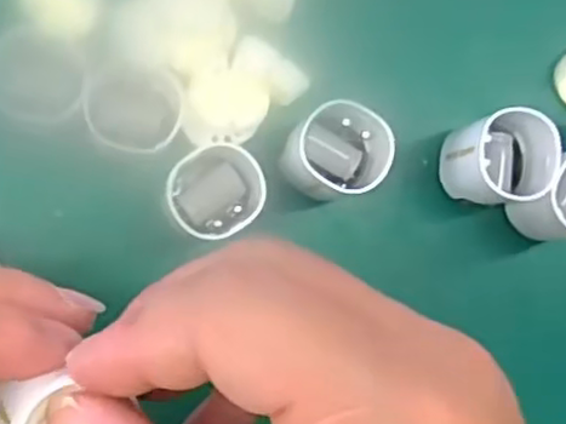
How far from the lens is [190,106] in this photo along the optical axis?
0.28 metres

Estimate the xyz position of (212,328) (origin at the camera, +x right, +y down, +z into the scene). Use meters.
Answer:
(-0.012, 0.020, 0.144)

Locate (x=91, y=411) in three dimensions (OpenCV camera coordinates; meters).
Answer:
(-0.039, 0.040, 0.165)

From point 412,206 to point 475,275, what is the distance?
0.04 meters

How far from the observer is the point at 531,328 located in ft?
1.02

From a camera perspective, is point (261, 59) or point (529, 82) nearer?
point (261, 59)

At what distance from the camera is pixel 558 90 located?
0.31m

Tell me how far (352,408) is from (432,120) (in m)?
0.19

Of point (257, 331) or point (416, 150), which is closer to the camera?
point (257, 331)

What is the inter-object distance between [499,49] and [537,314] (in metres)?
0.10

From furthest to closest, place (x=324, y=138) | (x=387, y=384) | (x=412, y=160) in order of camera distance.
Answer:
(x=412, y=160) → (x=324, y=138) → (x=387, y=384)

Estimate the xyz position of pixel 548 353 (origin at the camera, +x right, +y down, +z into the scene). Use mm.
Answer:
(98, 52, 310)

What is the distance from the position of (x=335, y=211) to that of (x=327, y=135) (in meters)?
0.03

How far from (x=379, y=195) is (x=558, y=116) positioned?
3.01 inches

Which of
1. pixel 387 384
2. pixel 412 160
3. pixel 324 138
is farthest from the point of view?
pixel 412 160

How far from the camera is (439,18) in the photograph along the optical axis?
12.30 inches

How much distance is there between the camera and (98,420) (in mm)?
164

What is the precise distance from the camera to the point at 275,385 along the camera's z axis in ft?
0.46

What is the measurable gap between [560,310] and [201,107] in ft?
0.50

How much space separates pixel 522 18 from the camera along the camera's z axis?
317 mm

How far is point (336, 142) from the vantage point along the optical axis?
27.5cm

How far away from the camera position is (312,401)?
0.14 m

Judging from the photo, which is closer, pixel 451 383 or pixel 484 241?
pixel 451 383
